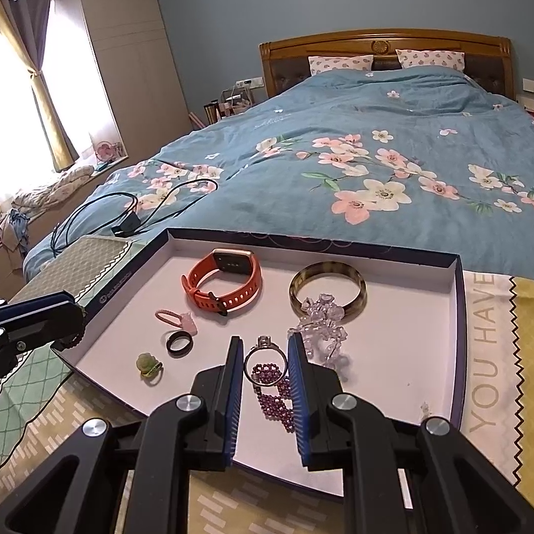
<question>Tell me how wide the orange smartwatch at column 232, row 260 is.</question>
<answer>67 millimetres</answer>
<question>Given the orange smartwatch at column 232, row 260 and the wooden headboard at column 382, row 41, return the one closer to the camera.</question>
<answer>the orange smartwatch</answer>
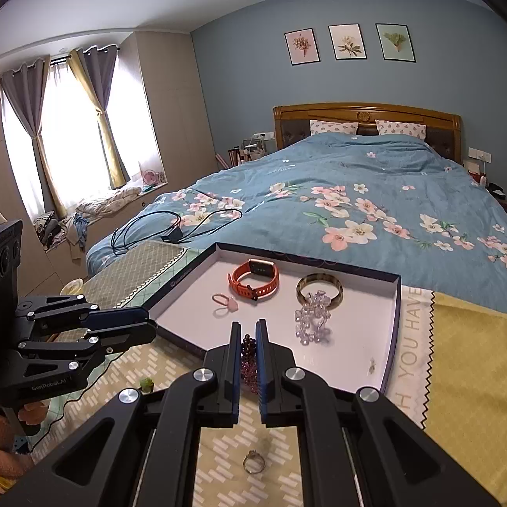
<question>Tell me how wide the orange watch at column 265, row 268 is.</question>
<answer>68 millimetres</answer>
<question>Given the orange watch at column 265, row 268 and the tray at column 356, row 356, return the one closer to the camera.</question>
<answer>the tray</answer>
